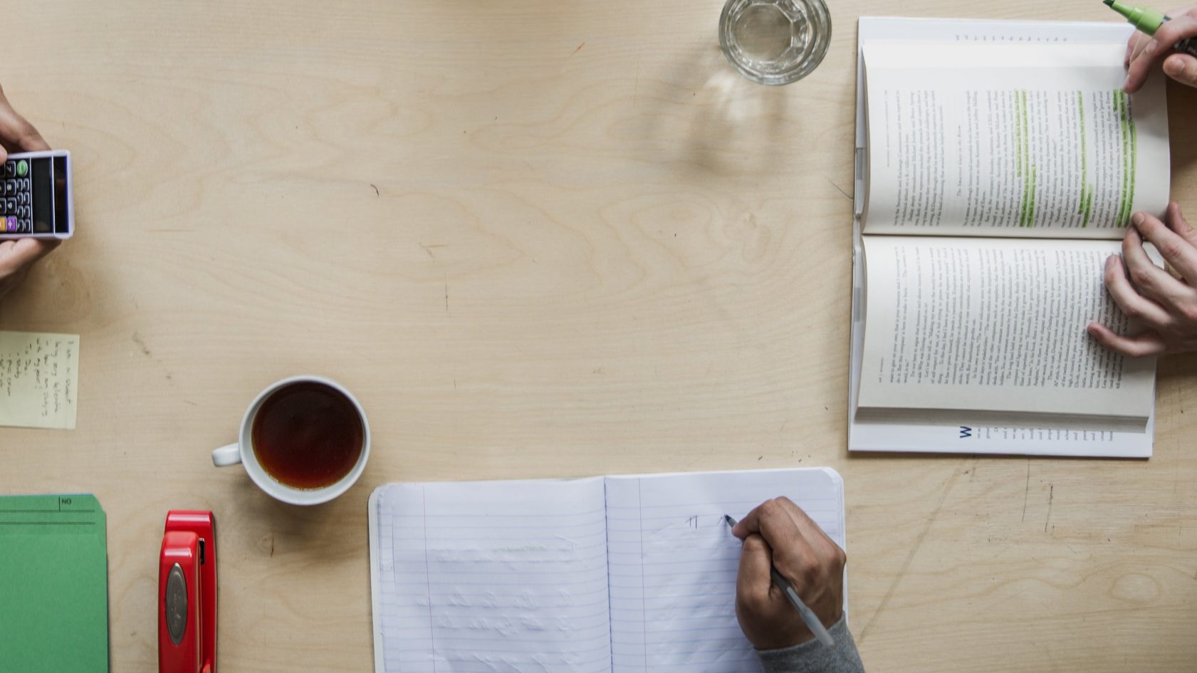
The camera's distance to the white lined paper located at column 572, row 617 comes out to 94.6 centimeters.
Straight-line distance, the white lined paper located at column 572, row 617 to pixel column 876, row 377: 29.9 centimeters.
Looking through the camera, pixel column 1017, row 238 is about 97.1 centimeters away.
Pixel column 505, row 388 lies at roughly 96.6 centimeters from the camera.
